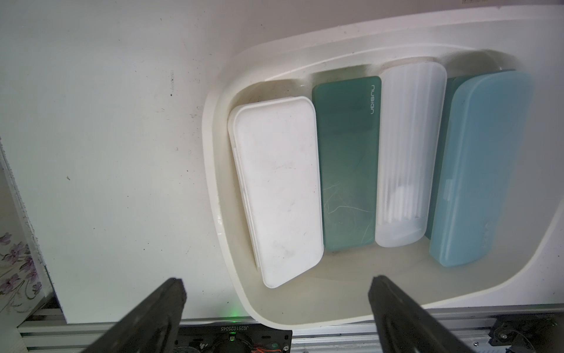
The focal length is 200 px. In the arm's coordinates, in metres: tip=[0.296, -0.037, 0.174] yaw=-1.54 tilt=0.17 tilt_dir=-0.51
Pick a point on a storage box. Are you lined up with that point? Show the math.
Storage box: pixel (211, 171)
Spot straight below the gripper: (270, 190)
Offset right in the image ≈ -0.049 m
Offset up in the image ≈ 0.030 m
Image right, in the arm's axes = (cos(yaw), sin(yaw)) = (cos(-1.54), sin(-1.54)) = (0.031, -1.000)
Image up, in the arm's axes = (-sin(yaw), cos(yaw)) = (1.000, 0.031)
Move = offset right × image right + offset up × image up = -0.049 × (0.031, -1.000) + 0.030 × (1.000, 0.031) = (0.028, 0.050) m
Goal = tip + move = (0.296, -0.037) + (0.028, 0.050) = (0.324, 0.013) m
Distance to move = √(0.028² + 0.050²) = 0.057 m
Lined up (within 0.02 m)? 0.057 ≥ 0.02, so no
